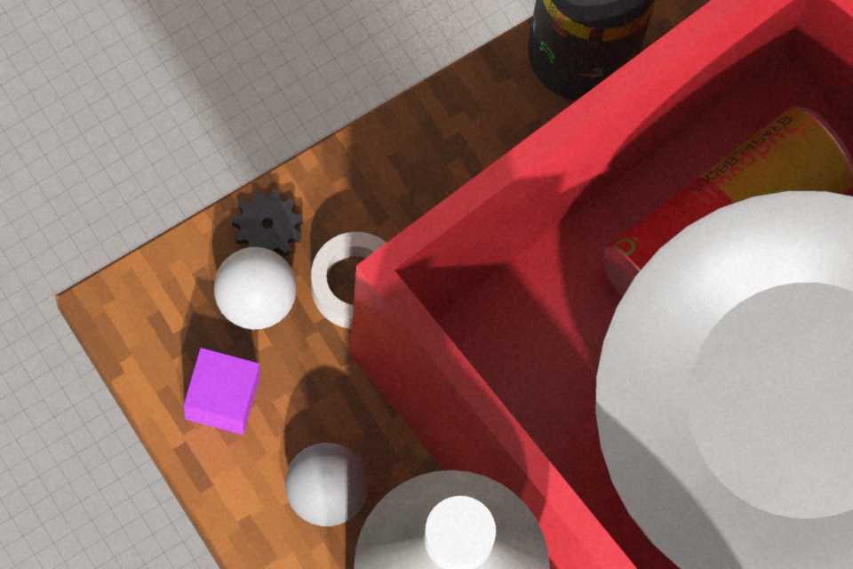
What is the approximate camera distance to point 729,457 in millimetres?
1734

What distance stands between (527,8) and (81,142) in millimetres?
379

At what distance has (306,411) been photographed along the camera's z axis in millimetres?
1862

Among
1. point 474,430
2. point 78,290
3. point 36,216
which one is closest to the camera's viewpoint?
point 474,430

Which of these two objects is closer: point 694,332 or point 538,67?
point 694,332

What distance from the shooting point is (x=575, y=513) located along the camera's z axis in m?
1.679

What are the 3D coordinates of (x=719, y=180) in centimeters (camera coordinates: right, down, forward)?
(15.2, -5.4, 185.1)

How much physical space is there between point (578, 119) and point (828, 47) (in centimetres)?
19.1

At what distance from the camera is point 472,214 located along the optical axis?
1.724 m

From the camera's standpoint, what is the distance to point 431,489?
1592 mm

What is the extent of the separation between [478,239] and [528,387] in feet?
0.384

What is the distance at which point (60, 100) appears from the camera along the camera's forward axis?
2.876m

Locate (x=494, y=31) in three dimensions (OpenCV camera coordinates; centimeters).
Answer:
(5.5, -20.6, 290.7)

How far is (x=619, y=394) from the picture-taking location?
1.735m

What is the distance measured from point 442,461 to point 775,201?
24.0 centimetres

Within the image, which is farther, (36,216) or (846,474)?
(36,216)

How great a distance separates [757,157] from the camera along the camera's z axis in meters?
1.853
